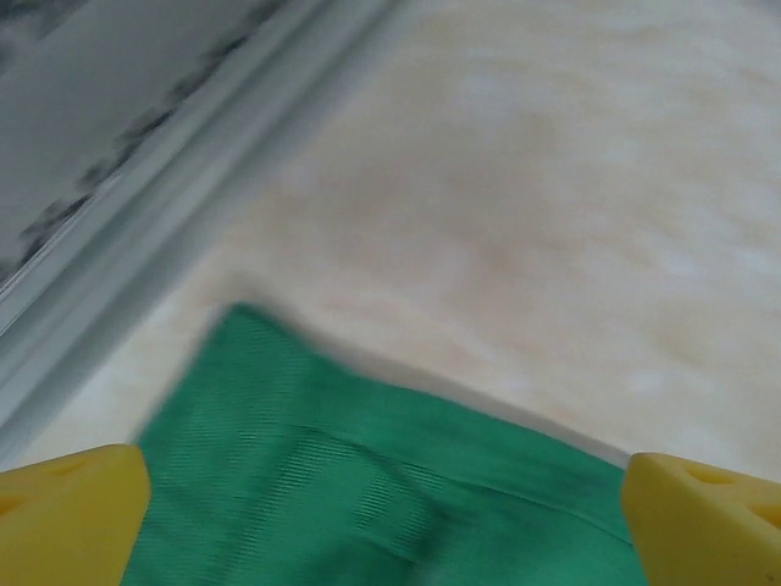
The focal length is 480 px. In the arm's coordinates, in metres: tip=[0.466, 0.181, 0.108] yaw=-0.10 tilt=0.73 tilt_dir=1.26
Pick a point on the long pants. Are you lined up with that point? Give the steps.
Long pants: at (367, 476)
Where the gripper would land if lowered vertically: (343, 449)
Offset right in the image ≈ 0.009 m
Offset up in the image ≈ -0.010 m
Image right, in the arm's axes = (cos(yaw), sin(yaw)) = (cos(-0.10), sin(-0.10)) = (0.995, -0.100)
Image up, in the arm's axes = (-sin(yaw), cos(yaw)) = (0.100, 0.995)
Move = offset right × image right + offset up × image up = 0.009 × (0.995, -0.100) + (-0.010) × (0.100, 0.995) = (0.008, -0.011) m
New position = tip + move = (0.466, 0.181) + (0.008, -0.011) = (0.474, 0.170) m
Distance to move = √(0.008² + (-0.011)²) = 0.014 m
Lined up (within 0.02 m)? 0.014 < 0.02, so yes
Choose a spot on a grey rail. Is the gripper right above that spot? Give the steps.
Grey rail: at (159, 159)
Where the gripper would land if lowered vertically: (343, 449)
Offset right in the image ≈ -0.083 m
Offset up in the image ≈ 0.121 m
Image right, in the arm's axes = (cos(yaw), sin(yaw)) = (cos(-0.10), sin(-0.10)) = (0.995, -0.100)
Image up, in the arm's axes = (-sin(yaw), cos(yaw)) = (0.100, 0.995)
Move = offset right × image right + offset up × image up = -0.083 × (0.995, -0.100) + 0.121 × (0.100, 0.995) = (-0.070, 0.129) m
New position = tip + move = (0.466, 0.181) + (-0.070, 0.129) = (0.396, 0.310) m
Distance to move = √((-0.070)² + 0.129²) = 0.147 m
Lined up (within 0.02 m)? 0.147 ≥ 0.02, so no
